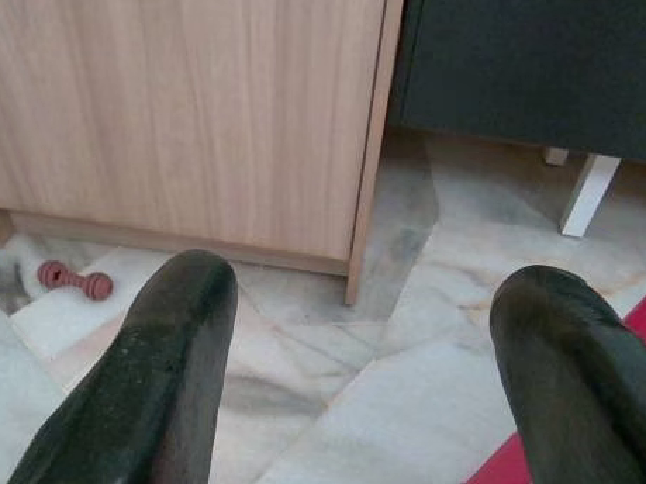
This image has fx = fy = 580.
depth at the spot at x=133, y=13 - 602 millimetres.
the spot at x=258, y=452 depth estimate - 658 millimetres.
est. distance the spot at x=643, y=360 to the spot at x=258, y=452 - 643 millimetres.
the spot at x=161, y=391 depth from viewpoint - 62 millimetres.
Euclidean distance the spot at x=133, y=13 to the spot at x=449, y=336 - 570 millimetres.
